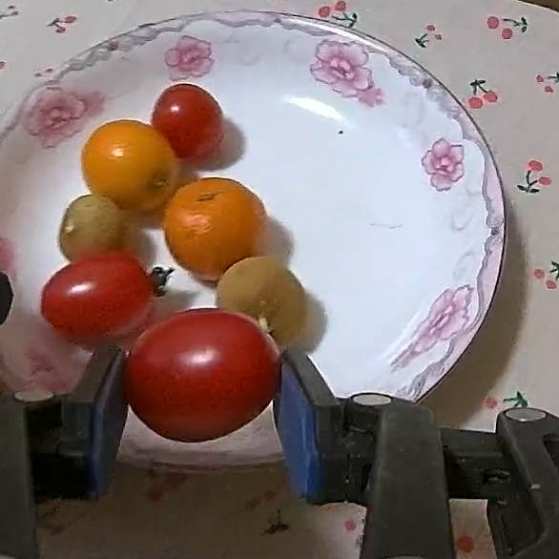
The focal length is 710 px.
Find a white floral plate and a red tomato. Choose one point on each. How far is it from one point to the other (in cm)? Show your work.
White floral plate: pixel (373, 175), depth ≈ 25.9 cm
Red tomato: pixel (203, 369), depth ≈ 13.3 cm
Gap across the image ≈ 7.6 cm
Depth gap = 25.9 - 13.3 = 12.6 cm
Distance = sqrt(gap across the image^2 + depth gap^2) = sqrt(7.6^2 + 12.6^2) = 14.7 cm
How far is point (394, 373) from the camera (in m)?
0.197
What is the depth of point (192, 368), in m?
0.133
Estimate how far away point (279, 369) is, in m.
0.137
